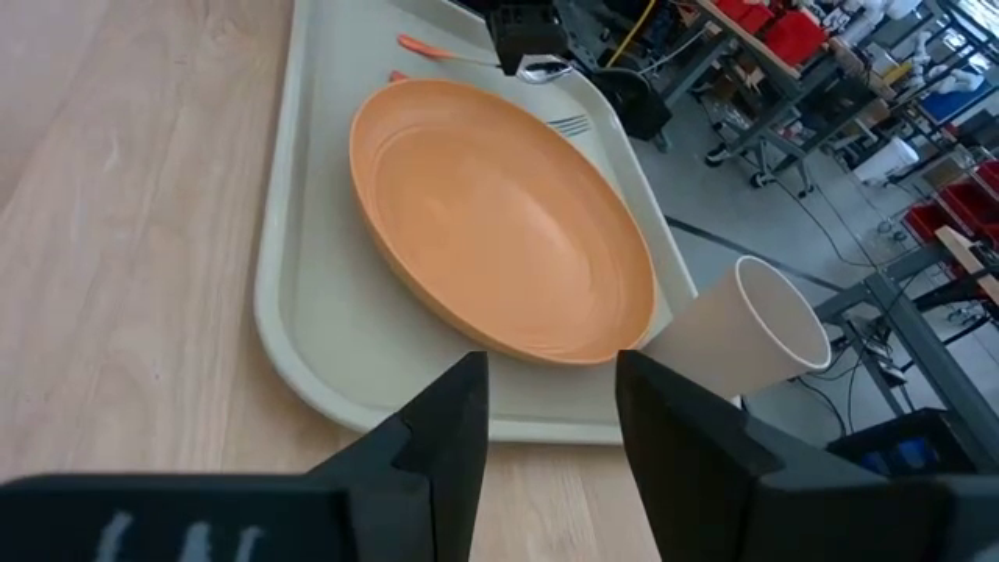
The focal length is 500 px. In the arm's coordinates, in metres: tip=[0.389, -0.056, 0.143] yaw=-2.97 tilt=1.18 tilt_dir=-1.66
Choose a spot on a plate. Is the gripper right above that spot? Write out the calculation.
Plate: pixel (504, 228)
Spot straight below the gripper: (342, 537)
Error right in the picture ≈ 0.069 m
Error up in the picture ≈ 0.214 m
Picture right, in the arm's axes = (cos(yaw), sin(yaw)) = (cos(-2.97), sin(-2.97)) = (-0.985, -0.171)
Picture up, in the arm's axes = (-sin(yaw), cos(yaw)) = (0.171, -0.985)
Move = error right * picture right + error up * picture up = 0.069 * (-0.985, -0.171) + 0.214 * (0.171, -0.985) = (-0.031, -0.223) m
New position = tip + move = (0.389, -0.056) + (-0.031, -0.223) = (0.358, -0.279) m
Distance to move = sqrt((-0.031)^2 + (-0.223)^2) = 0.225 m
Lined up (within 0.02 m)? 0.225 >= 0.02, so no
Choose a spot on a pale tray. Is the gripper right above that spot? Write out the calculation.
Pale tray: pixel (359, 345)
Spot straight below the gripper: (342, 537)
Error right in the picture ≈ -0.011 m (measured in the arm's xy plane; from this camera angle, the point appears right of the landing spot)
Error up in the picture ≈ 0.086 m
Picture right, in the arm's axes = (cos(yaw), sin(yaw)) = (cos(-2.97), sin(-2.97)) = (-0.985, -0.171)
Picture up, in the arm's axes = (-sin(yaw), cos(yaw)) = (0.171, -0.985)
Move = error right * picture right + error up * picture up = -0.011 * (-0.985, -0.171) + 0.086 * (0.171, -0.985) = (0.026, -0.083) m
New position = tip + move = (0.389, -0.056) + (0.026, -0.083) = (0.415, -0.139) m
Distance to move = sqrt(0.026^2 + (-0.083)^2) = 0.087 m
Lined up (within 0.02 m)? 0.087 >= 0.02, so no
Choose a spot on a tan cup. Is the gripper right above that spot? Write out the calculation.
Tan cup: pixel (743, 341)
Spot straight below the gripper: (342, 537)
Error right in the picture ≈ 0.178 m
Error up in the picture ≈ 0.107 m
Picture right, in the arm's axes = (cos(yaw), sin(yaw)) = (cos(-2.97), sin(-2.97)) = (-0.985, -0.171)
Picture up, in the arm's axes = (-sin(yaw), cos(yaw)) = (0.171, -0.985)
Move = error right * picture right + error up * picture up = 0.178 * (-0.985, -0.171) + 0.107 * (0.171, -0.985) = (-0.157, -0.136) m
New position = tip + move = (0.389, -0.056) + (-0.157, -0.136) = (0.232, -0.192) m
Distance to move = sqrt((-0.157)^2 + (-0.136)^2) = 0.208 m
Lined up (within 0.02 m)? 0.208 >= 0.02, so no
